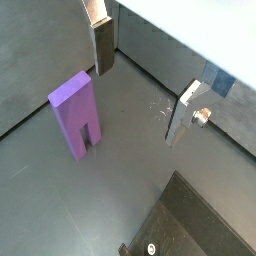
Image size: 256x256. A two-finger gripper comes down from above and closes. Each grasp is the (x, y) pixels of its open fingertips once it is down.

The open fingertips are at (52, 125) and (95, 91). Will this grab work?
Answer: Yes

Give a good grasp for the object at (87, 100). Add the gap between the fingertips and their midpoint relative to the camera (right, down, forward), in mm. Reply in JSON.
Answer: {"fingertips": [[51, 132], [98, 89]], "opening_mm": 81, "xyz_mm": [-68, -21, 217]}

